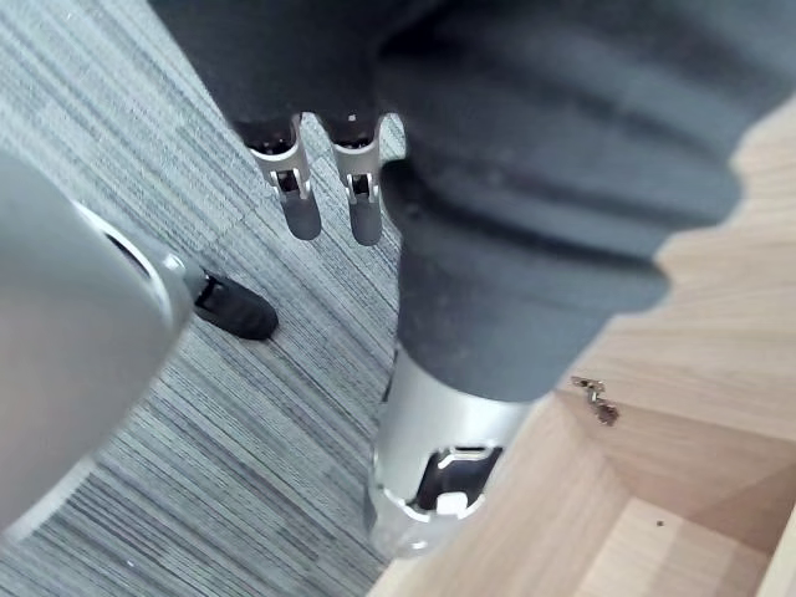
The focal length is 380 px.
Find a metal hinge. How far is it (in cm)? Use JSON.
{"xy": [606, 413], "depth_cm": 64.7}
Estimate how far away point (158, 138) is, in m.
0.51
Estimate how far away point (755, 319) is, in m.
0.38
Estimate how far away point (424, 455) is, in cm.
7.6
